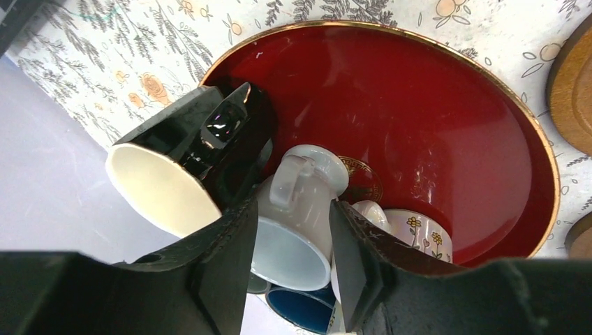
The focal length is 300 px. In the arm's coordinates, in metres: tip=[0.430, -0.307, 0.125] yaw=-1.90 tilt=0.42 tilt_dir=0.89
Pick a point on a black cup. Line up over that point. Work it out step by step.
Black cup: at (188, 160)
Spot straight below the gripper: (350, 107)
Error right in the image ≈ -0.060 m
Error up in the image ≈ 0.011 m (measured parallel to the ground, though from here the point appears below the landing spot)
Image right, in the arm's axes = (cos(yaw), sin(yaw)) = (cos(-1.90), sin(-1.90)) = (-0.323, -0.946)
Image up, in the arm's axes = (-sin(yaw), cos(yaw)) = (0.946, -0.323)
Move = error right · image right + error up · image up = -0.060 · (-0.323, -0.946) + 0.011 · (0.946, -0.323) = (0.030, 0.053) m
New position = tip + move = (0.430, -0.307) + (0.030, 0.053) = (0.460, -0.254) m
Length of the move = √(0.030² + 0.053²) = 0.061 m
Lined up to begin with (within 0.02 m)? 0.061 ≥ 0.02, so no
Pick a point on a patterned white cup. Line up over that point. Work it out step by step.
Patterned white cup: at (418, 230)
Spot straight below the gripper: (350, 107)
Error right in the image ≈ 0.074 m
Error up in the image ≈ -0.088 m
Image right, in the arm's axes = (cos(yaw), sin(yaw)) = (cos(-1.90), sin(-1.90)) = (-0.323, -0.946)
Image up, in the arm's axes = (-sin(yaw), cos(yaw)) = (0.946, -0.323)
Move = error right · image right + error up · image up = 0.074 · (-0.323, -0.946) + (-0.088) · (0.946, -0.323) = (-0.107, -0.042) m
New position = tip + move = (0.430, -0.307) + (-0.107, -0.042) = (0.323, -0.349) m
Length of the move = √((-0.107)² + (-0.042)²) = 0.115 m
Lined up to begin with (within 0.02 m)? 0.115 ≥ 0.02, so no
